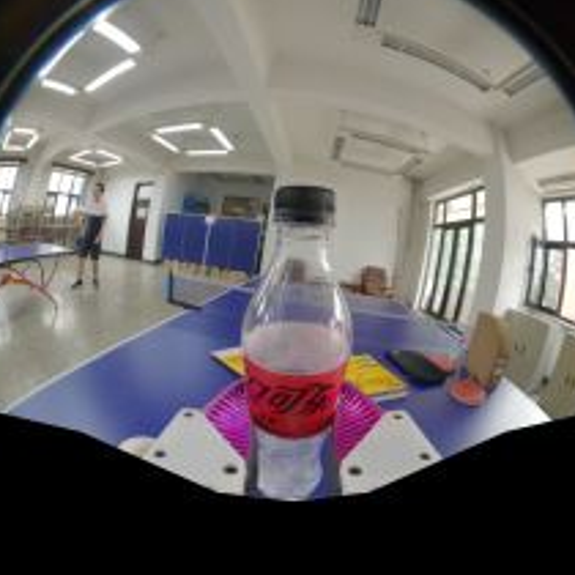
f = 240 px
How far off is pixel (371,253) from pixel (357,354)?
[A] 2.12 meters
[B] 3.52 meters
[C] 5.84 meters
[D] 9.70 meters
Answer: [C] 5.84 meters
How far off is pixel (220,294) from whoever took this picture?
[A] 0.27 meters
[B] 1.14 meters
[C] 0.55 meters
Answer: [B] 1.14 meters
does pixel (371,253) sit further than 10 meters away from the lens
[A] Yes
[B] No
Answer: [B] No
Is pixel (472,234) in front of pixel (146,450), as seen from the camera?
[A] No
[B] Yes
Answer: [A] No
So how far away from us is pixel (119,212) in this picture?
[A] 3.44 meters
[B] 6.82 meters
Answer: [B] 6.82 meters
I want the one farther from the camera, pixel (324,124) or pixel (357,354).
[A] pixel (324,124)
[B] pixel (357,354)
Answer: [A] pixel (324,124)
